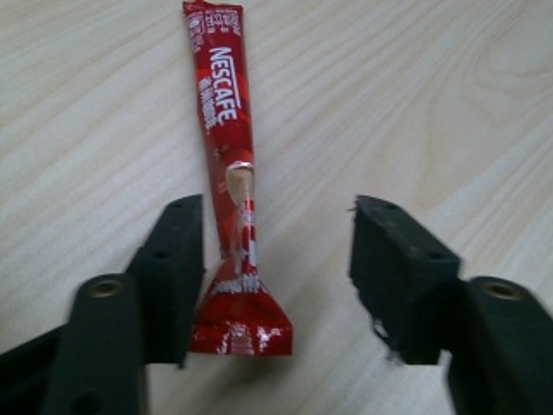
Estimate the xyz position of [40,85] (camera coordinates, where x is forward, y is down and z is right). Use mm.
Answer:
(136, -47, -91)

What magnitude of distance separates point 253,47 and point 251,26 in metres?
0.013

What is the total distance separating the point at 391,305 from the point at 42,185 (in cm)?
11.3

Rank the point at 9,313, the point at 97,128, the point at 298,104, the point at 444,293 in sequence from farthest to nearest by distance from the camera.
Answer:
the point at 298,104 > the point at 97,128 > the point at 9,313 > the point at 444,293

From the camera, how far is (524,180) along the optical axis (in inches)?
6.26

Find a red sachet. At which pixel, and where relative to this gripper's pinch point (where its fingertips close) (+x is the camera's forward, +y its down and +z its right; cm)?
(230, 156), offset (0.9, -2.3, -1.6)

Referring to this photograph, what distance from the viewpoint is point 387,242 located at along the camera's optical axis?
0.082 meters

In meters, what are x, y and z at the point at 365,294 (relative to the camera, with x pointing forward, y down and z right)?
(0.093, 0.021, 0.021)

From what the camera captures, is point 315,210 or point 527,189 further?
point 527,189

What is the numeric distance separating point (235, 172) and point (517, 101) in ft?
0.478

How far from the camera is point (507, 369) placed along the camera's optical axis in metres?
0.053

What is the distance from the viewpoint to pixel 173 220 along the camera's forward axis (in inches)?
3.30

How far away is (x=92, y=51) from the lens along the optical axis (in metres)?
0.147

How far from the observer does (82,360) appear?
0.050m

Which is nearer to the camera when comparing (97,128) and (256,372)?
(256,372)

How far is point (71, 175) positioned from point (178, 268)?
3.03 inches

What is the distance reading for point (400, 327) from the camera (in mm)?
78

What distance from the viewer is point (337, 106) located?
156 mm
